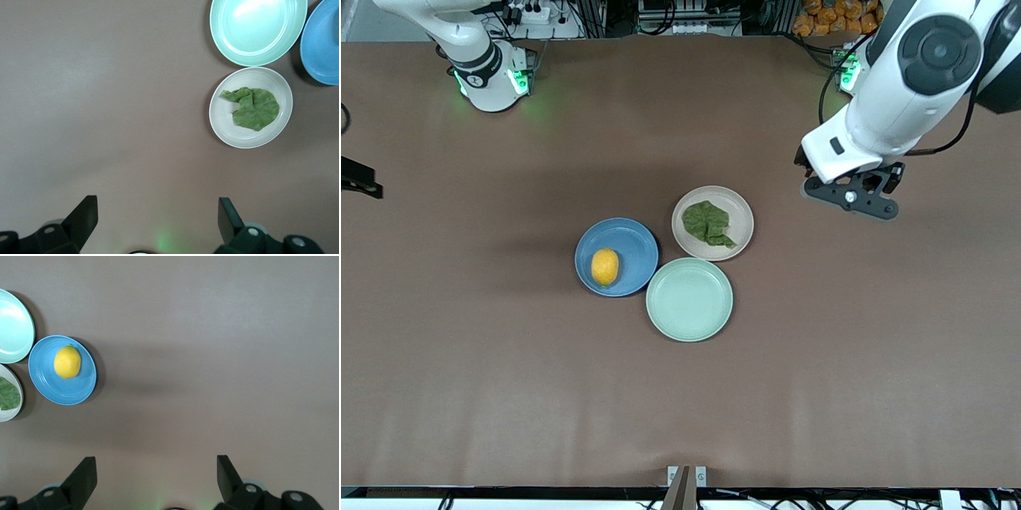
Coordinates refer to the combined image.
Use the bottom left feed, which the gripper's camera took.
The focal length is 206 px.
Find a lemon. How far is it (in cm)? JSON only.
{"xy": [66, 361], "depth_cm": 51.6}
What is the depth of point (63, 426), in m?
0.637
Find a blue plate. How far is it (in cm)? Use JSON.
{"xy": [69, 390], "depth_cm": 59.1}
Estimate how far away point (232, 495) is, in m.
0.103
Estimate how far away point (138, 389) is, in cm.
57.7
